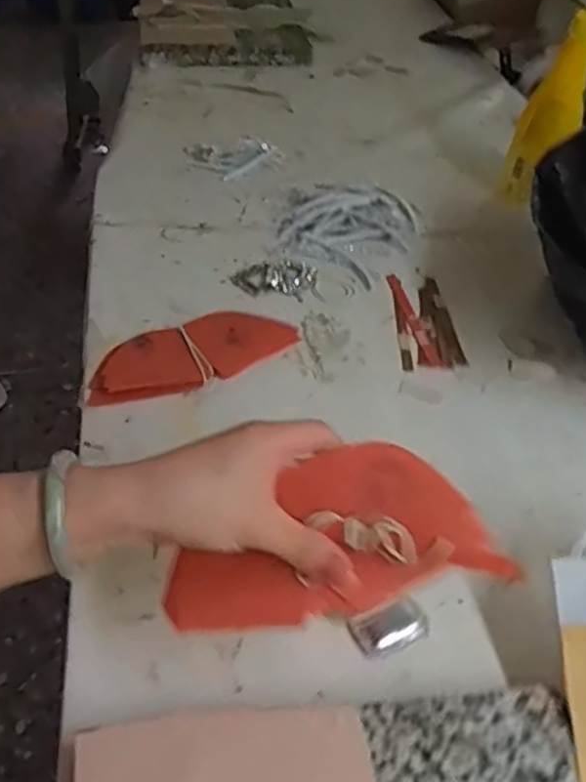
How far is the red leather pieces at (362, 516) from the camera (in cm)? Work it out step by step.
Edge pixels: (163, 597), (482, 522)
Real size ≈ 17.8 cm
Size in pixels = √((482 − 163)² + (597 − 522)²) = 328 px
Focal length ≈ 720 px
Depth = focal length × real size ÷ size in pixels = 720 × 17.8 ÷ 328 = 39.1 cm
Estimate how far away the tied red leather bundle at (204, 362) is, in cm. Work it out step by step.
Edge pixels: (89, 390), (297, 329)
Real size ≈ 19.6 cm
Size in pixels = √((297 − 89)² + (390 − 329)²) = 217 px
Depth = focal length × real size ÷ size in pixels = 720 × 19.6 ÷ 217 = 65.0 cm
